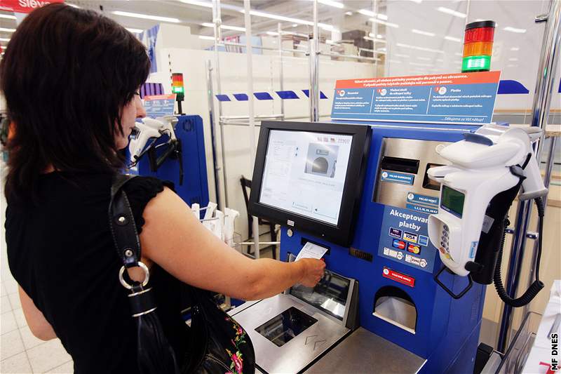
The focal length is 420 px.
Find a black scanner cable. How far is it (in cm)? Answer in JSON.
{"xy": [497, 271], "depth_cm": 87.3}
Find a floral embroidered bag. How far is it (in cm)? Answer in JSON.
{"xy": [217, 339], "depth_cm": 82.9}
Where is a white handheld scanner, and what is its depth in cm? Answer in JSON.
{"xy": [478, 187], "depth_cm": 72.4}
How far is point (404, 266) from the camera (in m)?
0.922
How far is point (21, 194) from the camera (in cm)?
69.3
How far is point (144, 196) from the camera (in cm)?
68.6
